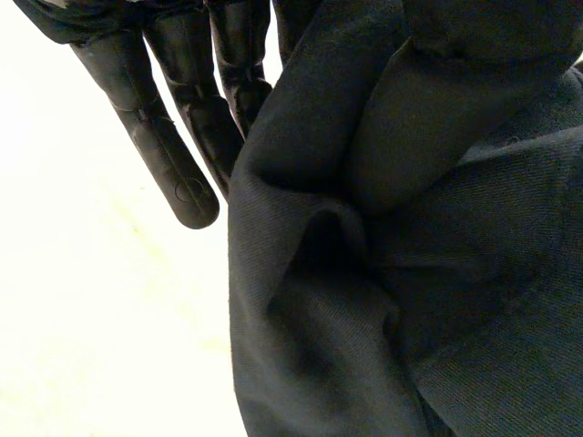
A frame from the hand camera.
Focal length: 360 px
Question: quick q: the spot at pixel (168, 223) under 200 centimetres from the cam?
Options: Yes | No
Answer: Yes

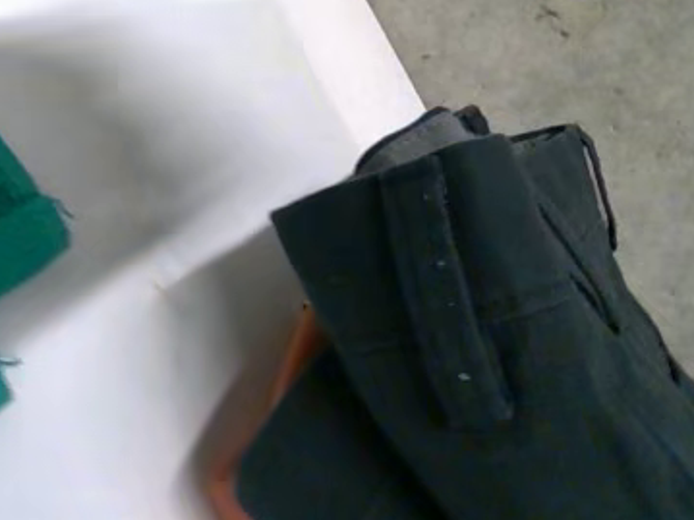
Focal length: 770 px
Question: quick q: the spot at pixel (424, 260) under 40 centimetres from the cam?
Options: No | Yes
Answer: Yes

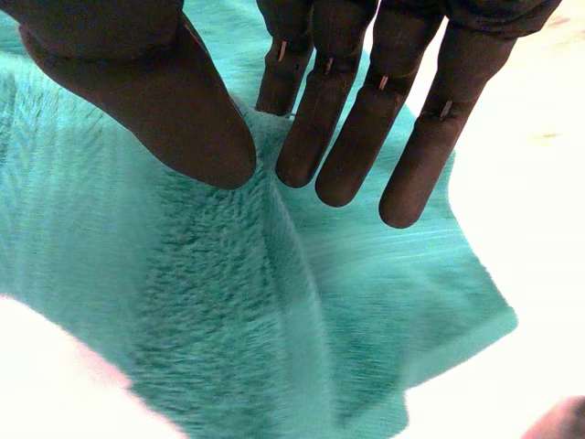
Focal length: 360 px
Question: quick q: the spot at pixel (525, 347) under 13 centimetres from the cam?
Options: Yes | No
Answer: No

